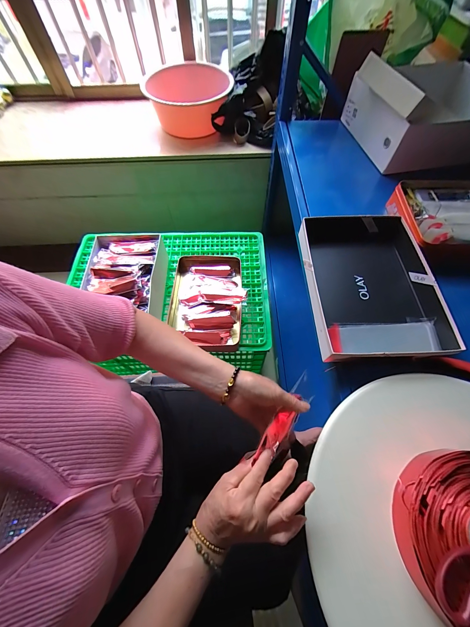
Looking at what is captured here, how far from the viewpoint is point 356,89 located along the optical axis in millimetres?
691

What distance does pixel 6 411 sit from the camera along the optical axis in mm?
178

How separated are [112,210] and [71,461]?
4.482 feet

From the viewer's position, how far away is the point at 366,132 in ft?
2.29

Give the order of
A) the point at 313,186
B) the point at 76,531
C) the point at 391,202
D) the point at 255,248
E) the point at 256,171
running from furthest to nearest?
the point at 256,171 > the point at 255,248 > the point at 313,186 > the point at 391,202 > the point at 76,531

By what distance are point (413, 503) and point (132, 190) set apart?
54.49 inches

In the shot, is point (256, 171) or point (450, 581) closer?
point (450, 581)

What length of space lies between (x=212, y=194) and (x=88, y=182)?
22.26 inches

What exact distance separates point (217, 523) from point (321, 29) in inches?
47.56

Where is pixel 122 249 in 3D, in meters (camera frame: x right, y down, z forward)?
(-0.346, -0.198, 0.755)

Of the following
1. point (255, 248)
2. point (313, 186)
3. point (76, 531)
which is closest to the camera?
point (76, 531)

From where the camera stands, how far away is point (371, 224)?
54.9 centimetres

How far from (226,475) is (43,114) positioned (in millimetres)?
1919

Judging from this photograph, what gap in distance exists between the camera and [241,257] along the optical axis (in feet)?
2.81

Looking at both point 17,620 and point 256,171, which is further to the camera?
point 256,171

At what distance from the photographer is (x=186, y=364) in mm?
352

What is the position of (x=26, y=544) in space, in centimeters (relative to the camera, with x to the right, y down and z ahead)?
(-14.2, 15.8, 16.8)

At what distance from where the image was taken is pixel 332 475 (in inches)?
13.36

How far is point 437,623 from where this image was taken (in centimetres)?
27.4

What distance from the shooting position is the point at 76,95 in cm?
125.9

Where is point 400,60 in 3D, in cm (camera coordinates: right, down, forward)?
(51.2, -78.4, 75.9)

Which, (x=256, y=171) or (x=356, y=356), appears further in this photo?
(x=256, y=171)
